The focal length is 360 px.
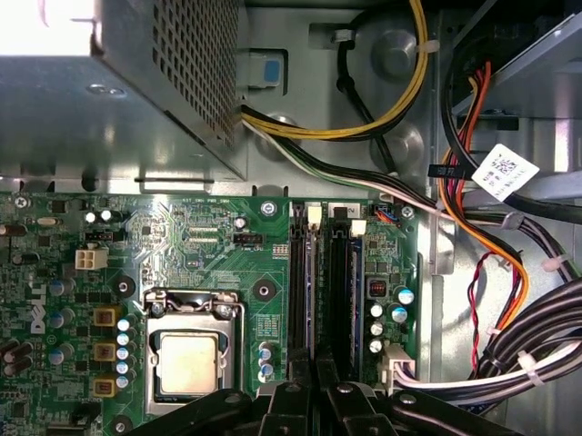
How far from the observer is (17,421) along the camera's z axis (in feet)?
0.624

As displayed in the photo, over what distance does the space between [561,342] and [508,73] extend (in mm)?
103

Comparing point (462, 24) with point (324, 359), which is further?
point (462, 24)

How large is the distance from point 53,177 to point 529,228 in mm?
238

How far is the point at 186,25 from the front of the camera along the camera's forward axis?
0.292 feet

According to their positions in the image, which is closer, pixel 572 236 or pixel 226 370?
pixel 226 370

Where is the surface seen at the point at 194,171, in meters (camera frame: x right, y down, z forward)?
(-0.043, -0.023, 0.164)

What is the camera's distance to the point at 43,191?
0.196 meters

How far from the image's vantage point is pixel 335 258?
0.180m

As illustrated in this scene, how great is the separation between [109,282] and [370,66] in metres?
0.184

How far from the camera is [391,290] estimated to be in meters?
0.185

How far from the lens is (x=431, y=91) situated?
0.645ft

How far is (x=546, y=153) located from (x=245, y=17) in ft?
0.576

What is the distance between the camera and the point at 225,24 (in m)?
0.136

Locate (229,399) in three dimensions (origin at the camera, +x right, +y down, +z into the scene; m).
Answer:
(-0.017, 0.051, 0.102)

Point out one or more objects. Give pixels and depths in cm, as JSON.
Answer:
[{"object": "processor socket", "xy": [186, 359], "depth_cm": 18.4}, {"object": "thin blue ram stick", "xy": [357, 292], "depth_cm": 16.6}]

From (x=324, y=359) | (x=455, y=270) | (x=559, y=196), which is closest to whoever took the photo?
(x=559, y=196)

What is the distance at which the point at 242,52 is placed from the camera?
175 mm
